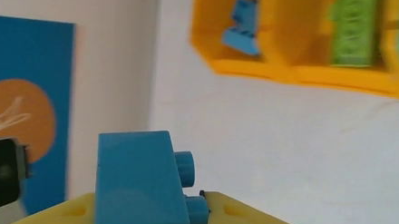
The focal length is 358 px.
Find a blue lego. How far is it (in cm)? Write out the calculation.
Pixel: (140, 198)
Edge pixels: (94, 216), (208, 216)
Size in pixels = 208 - 94 = 114 px
Real size ≈ 2.4 cm
Depth = focal length × real size / size in pixels = 358 × 2.4 / 114 = 7.5 cm
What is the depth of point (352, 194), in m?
0.354
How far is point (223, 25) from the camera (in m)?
0.470
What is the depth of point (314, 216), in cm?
38.8
